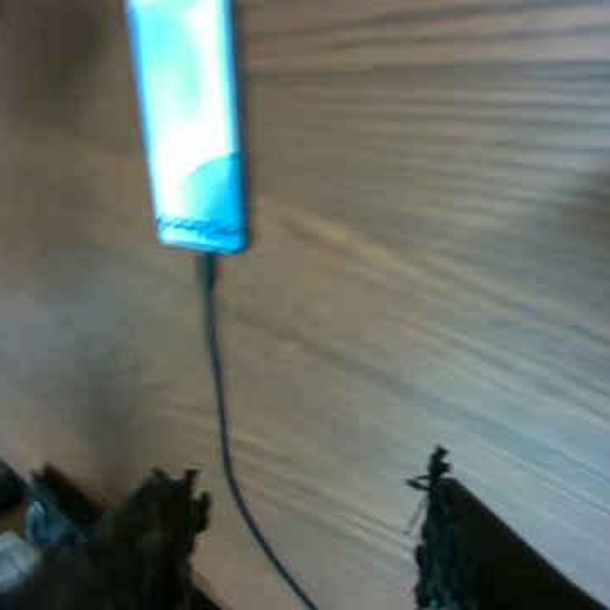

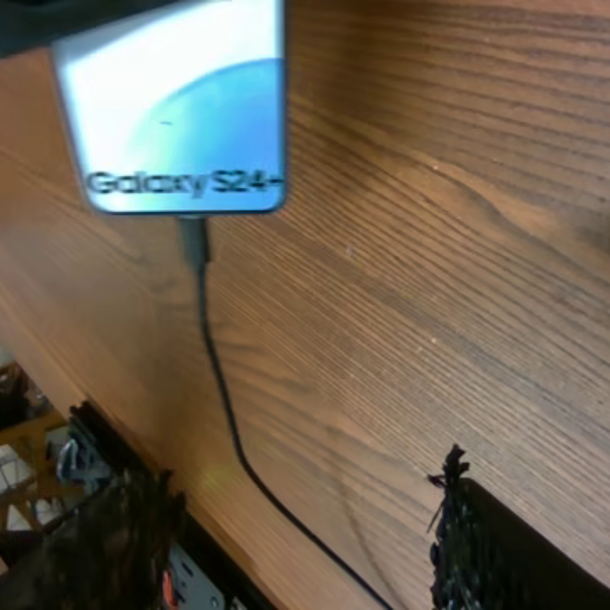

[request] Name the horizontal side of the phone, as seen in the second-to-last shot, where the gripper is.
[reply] Right
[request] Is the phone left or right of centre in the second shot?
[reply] Left
